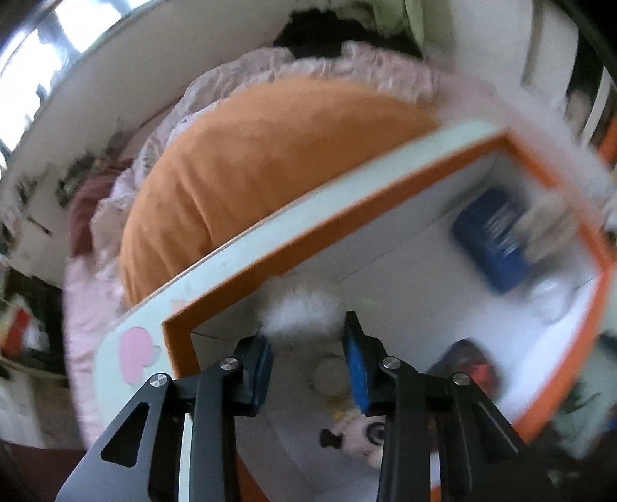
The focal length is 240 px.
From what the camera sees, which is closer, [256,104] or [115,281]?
[256,104]

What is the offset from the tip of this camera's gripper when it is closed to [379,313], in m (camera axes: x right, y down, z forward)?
(0.045, -0.002, 0.009)

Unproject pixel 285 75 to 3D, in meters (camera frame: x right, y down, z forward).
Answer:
(-0.055, -0.461, 0.463)

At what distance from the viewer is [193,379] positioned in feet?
0.244

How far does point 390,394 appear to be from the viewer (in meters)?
0.065

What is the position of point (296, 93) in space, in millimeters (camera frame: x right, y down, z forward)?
(-11, -167, 196)

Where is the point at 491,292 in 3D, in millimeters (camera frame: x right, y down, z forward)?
(124, 22, 124)

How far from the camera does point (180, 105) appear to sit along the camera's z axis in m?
0.558

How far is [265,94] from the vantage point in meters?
0.204

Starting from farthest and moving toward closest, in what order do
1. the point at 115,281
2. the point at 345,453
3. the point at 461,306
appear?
the point at 115,281 → the point at 461,306 → the point at 345,453

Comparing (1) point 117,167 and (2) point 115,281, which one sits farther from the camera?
(1) point 117,167

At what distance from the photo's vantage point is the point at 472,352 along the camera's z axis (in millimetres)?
110

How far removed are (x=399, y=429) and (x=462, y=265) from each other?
0.127 meters

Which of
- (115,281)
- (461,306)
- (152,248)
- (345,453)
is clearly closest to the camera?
(345,453)

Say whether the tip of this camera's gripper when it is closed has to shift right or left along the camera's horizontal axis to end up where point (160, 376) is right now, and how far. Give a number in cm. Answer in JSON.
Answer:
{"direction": "left", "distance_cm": 5.5}

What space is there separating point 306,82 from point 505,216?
9.11 inches

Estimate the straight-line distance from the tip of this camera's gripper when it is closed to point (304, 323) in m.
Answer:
0.032

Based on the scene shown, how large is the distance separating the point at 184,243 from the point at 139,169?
2.039 feet

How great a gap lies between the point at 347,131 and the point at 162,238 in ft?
0.627

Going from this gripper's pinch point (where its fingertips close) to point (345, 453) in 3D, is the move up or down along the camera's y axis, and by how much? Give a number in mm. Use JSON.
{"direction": "down", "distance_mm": 80}

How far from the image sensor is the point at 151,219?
0.192m

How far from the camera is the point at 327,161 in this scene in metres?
0.173

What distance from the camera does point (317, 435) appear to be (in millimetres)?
113

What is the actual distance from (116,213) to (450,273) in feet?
1.815

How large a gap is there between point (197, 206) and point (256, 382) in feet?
0.542

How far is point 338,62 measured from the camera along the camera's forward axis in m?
0.441

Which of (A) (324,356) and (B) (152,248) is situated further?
(B) (152,248)
